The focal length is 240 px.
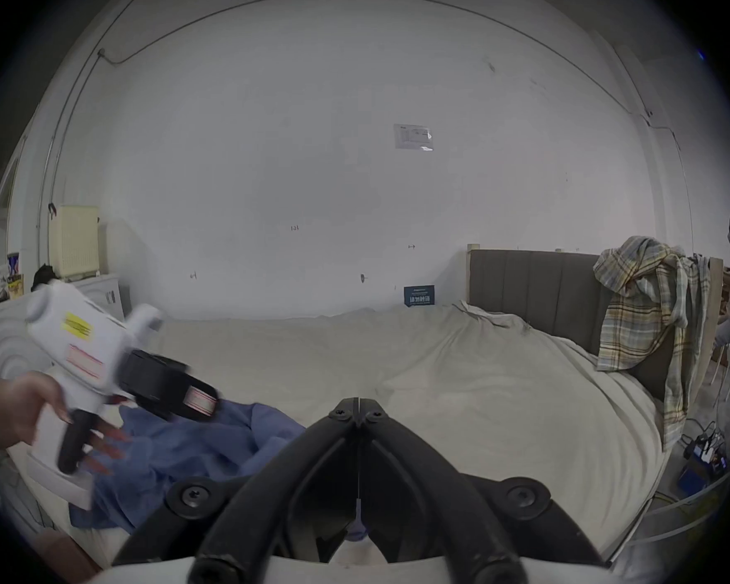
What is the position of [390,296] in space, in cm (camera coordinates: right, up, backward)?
(13.7, -2.7, -126.5)

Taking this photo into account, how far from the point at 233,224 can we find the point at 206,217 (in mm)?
185

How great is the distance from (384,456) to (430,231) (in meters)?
1.278

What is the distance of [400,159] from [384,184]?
181 millimetres

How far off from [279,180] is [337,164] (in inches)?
12.39

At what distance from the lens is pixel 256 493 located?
43 mm

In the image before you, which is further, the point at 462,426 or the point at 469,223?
the point at 469,223

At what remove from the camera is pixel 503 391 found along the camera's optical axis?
433mm

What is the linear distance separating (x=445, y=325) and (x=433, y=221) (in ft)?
2.091

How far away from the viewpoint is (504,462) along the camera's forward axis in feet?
0.858

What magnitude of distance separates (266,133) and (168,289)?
1.096m

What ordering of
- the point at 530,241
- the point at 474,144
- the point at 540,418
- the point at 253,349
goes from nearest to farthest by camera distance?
the point at 540,418 < the point at 253,349 < the point at 474,144 < the point at 530,241

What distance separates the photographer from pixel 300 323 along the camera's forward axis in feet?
3.364

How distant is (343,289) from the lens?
4.042ft

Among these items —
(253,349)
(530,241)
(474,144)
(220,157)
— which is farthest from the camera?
(530,241)

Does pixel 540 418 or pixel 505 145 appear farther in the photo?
pixel 505 145

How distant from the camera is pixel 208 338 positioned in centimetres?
82.0

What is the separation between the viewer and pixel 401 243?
1230 mm

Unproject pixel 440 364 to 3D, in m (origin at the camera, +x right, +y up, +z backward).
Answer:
(0.202, -0.192, -0.588)

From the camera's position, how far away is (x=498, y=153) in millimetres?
1199

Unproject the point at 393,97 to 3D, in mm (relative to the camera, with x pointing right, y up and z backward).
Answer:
(178, 1150, -1082)

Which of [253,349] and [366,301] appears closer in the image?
[253,349]

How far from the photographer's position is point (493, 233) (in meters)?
1.275
